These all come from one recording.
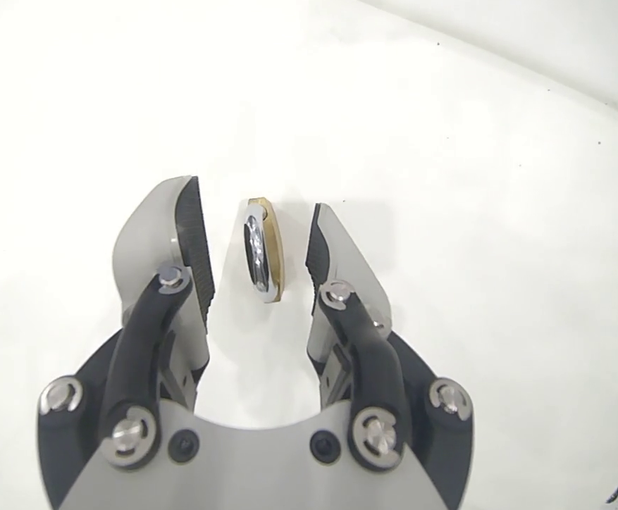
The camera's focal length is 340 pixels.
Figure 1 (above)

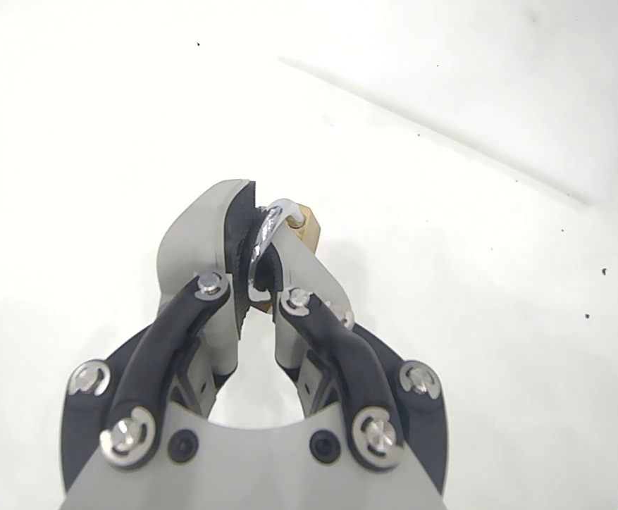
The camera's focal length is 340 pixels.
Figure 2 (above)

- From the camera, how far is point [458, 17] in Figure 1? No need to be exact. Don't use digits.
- seventeen centimetres
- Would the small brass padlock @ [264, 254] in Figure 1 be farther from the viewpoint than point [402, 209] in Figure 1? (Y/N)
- N
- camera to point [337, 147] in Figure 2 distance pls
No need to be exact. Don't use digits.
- nineteen centimetres
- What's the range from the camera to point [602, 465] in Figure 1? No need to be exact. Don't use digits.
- twenty centimetres
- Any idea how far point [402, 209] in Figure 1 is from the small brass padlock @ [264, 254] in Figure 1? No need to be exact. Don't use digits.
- eight centimetres
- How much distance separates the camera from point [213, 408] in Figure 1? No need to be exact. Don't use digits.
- nineteen centimetres
